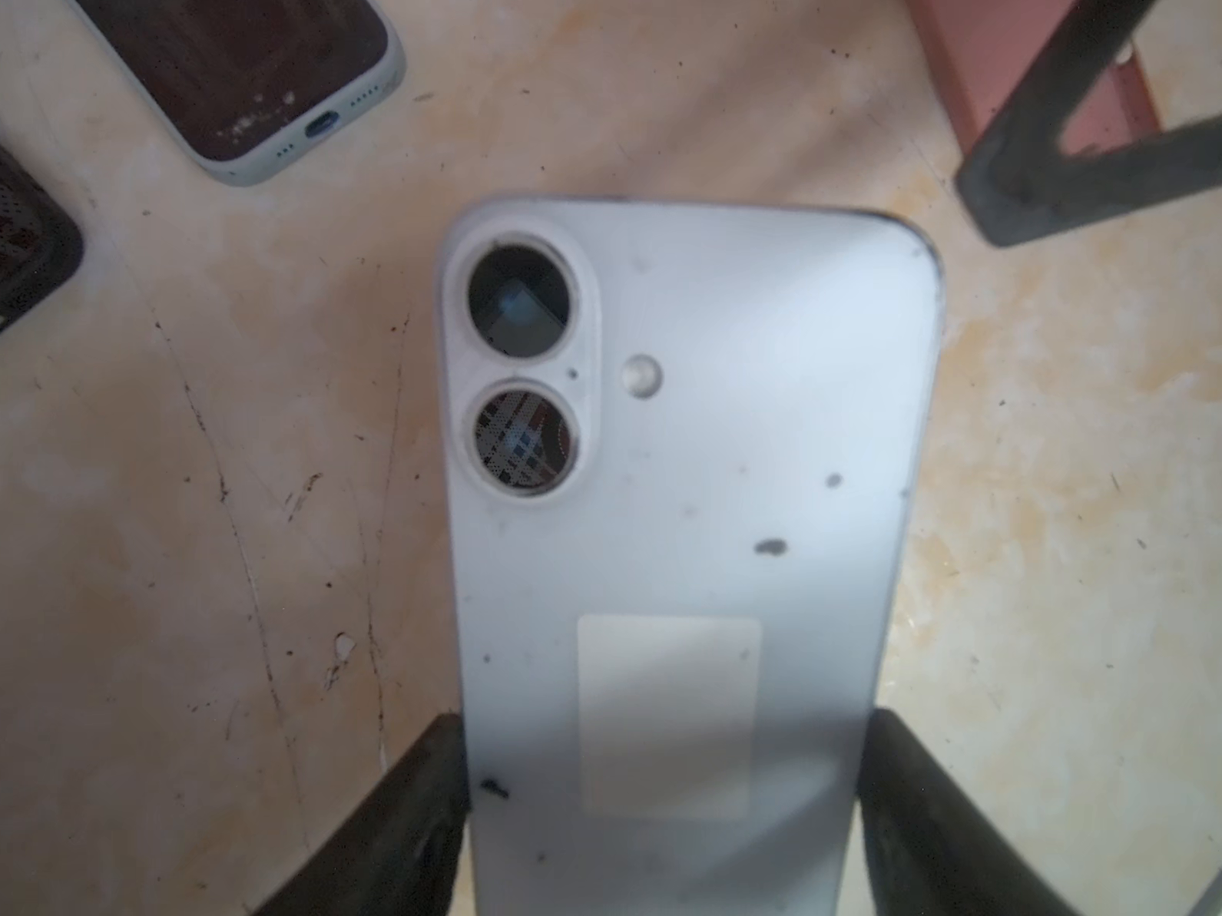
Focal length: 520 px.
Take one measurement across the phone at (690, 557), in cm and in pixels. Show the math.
Physical size ~ 6.7 cm
Edge pixels: (452, 557), (899, 557)
Apparent size = 899 - 452 = 447 px
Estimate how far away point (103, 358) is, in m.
0.158
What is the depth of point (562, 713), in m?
0.086
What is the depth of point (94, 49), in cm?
16.7
